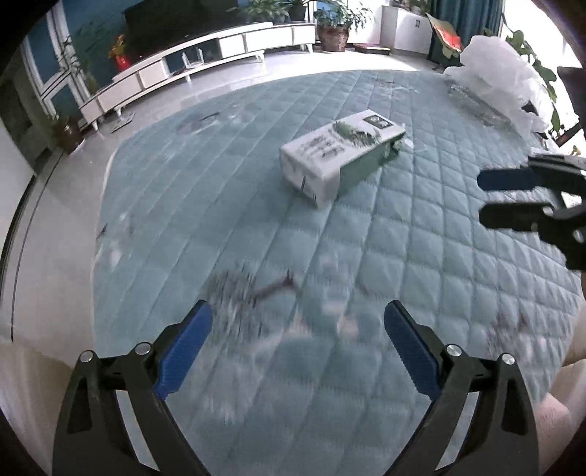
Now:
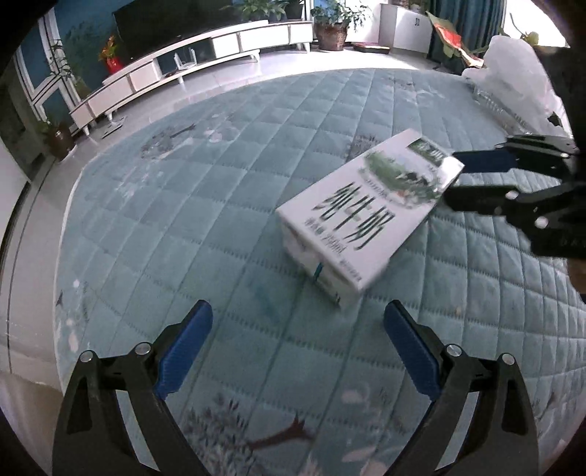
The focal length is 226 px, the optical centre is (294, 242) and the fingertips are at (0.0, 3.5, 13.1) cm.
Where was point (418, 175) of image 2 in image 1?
[366, 133]
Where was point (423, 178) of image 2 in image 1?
[369, 134]
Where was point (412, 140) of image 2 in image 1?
[369, 115]
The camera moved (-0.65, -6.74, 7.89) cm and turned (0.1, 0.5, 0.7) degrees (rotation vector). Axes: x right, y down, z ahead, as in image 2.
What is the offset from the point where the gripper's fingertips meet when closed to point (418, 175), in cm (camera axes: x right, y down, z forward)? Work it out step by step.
Same point in image 1: (366, 133)
Lens distortion: large, but it has little effect on this depth
With the camera's turn undone = (366, 133) rotated by (-0.1, -0.5, -0.7) degrees = (362, 133)
Disparity in x = 362 - 418 = -56 px
Pixels from centre = 362 - 294 = 68 px
Depth = (focal length * move right - pixels from centre * move ahead) / disparity = (226 * (-0.65) - 68 * 7.89) / (-56) = (-146.9 - 536.52) / (-56) = -683.42 / (-56) = 12.2 cm
Right of the camera: about 7.8 cm
Down from the camera: about -4.2 cm
Offset = (right, down, depth) - fingertips = (7.8, -4.2, 12.2) - (0.0, 3.5, 13.1) = (7.8, -7.7, -0.9) cm
If I closed now, would that point be between the fingertips? no
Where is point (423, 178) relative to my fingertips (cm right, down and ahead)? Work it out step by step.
Same point in image 1: (369, 134)
Lens distortion: large, but it has little effect on this depth
With the camera's turn undone = (369, 134) rotated by (-0.1, -0.5, -0.7) degrees = (365, 134)
Disparity in x = 365 - 423 = -58 px
Pixels from centre = 365 - 294 = 71 px
Depth = (focal length * move right - pixels from centre * move ahead) / disparity = (226 * (-0.65) - 71 * 7.89) / (-58) = (-146.9 - 560.19) / (-58) = -707.09 / (-58) = 12.2 cm
Right of the camera: about 8.2 cm
Down from the camera: about -4.1 cm
Offset = (right, down, depth) - fingertips = (8.2, -4.1, 12.2) - (0.0, 3.5, 13.1) = (8.2, -7.6, -0.9) cm
If I closed now, would that point be between the fingertips? no
